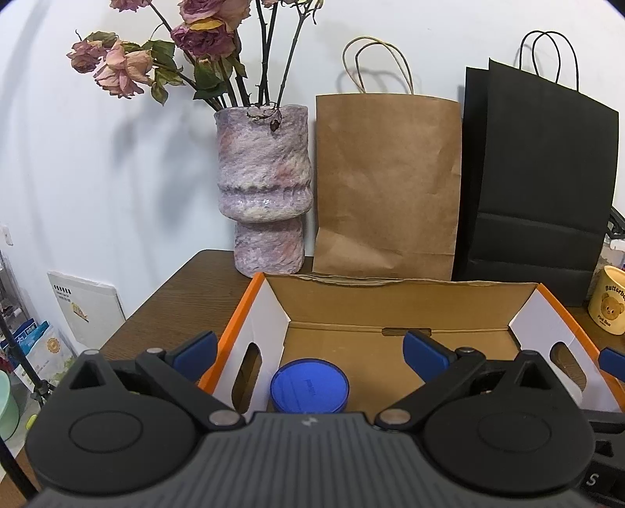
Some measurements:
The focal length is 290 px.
Q: Depth-wise, which is further back, the brown paper bag located at 387,184 or the spot at 78,239? Tell me briefly.
A: Probably the spot at 78,239.
Q: How much distance lies between the brown paper bag located at 387,184 and the black paper bag located at 543,180, point to point? Tell me briefly.
A: Approximately 219 millimetres.
Q: What's the range from the camera to the black paper bag located at 543,180? Answer in a sentence.
A: It's roughly 277 millimetres from the lens.
